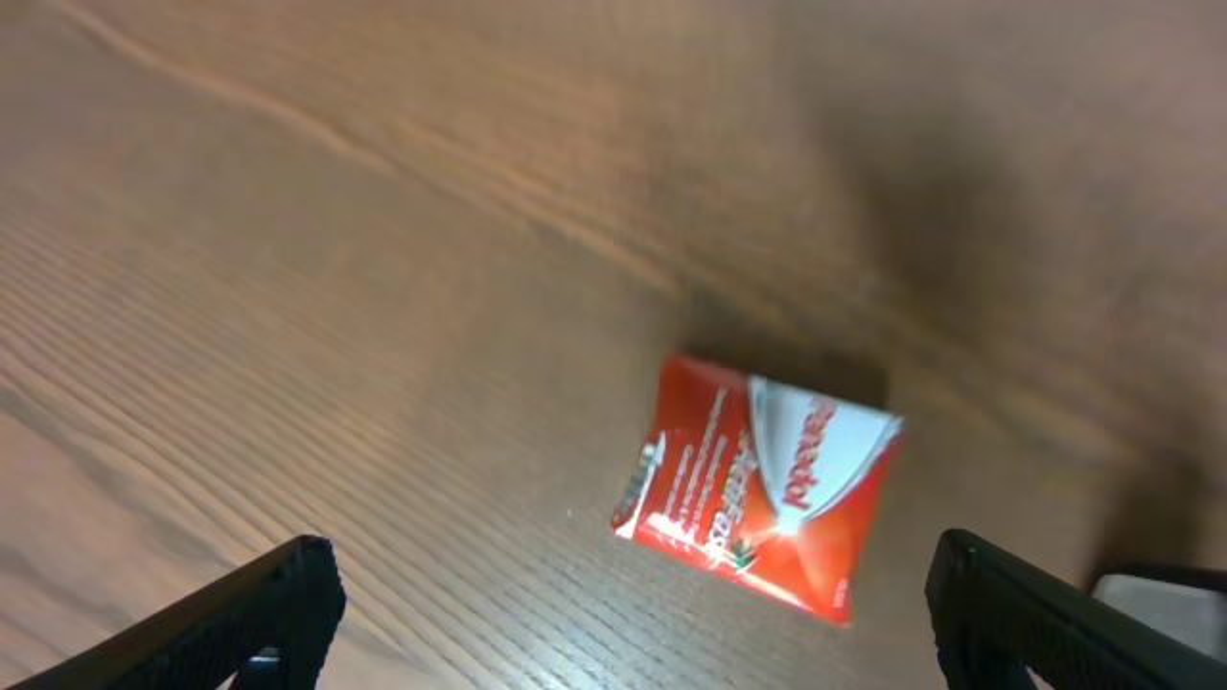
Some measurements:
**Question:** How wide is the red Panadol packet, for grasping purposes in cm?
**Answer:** 7.9 cm wide.

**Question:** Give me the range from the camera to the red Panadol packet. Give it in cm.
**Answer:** It's 20.8 cm away.

